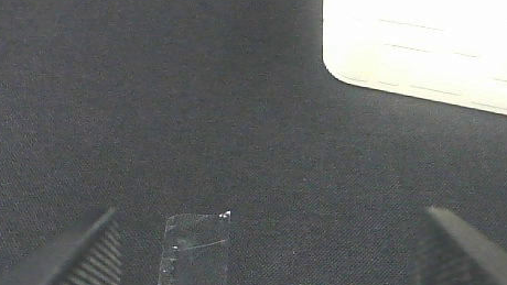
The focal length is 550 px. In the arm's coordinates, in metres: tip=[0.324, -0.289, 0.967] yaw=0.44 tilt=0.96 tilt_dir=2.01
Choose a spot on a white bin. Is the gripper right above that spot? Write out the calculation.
White bin: at (465, 4)
Spot straight below the gripper: below the image
Gap right in the image ≈ 0.131 m
Gap up in the image ≈ 0.208 m
Image right, in the arm's axes = (cos(yaw), sin(yaw)) = (cos(0.44), sin(0.44)) = (0.905, 0.426)
Image up, in the arm's axes = (-sin(yaw), cos(yaw)) = (-0.426, 0.905)
Move = gap right × image right + gap up × image up = 0.131 × (0.905, 0.426) + 0.208 × (-0.426, 0.905) = (0.030, 0.244) m
Goal = tip + move = (0.324, -0.289) + (0.030, 0.244) = (0.354, -0.045) m
Length of the move = √(0.030² + 0.244²) = 0.246 m
Lined up (within 0.02 m)? 0.246 ≥ 0.02, so no
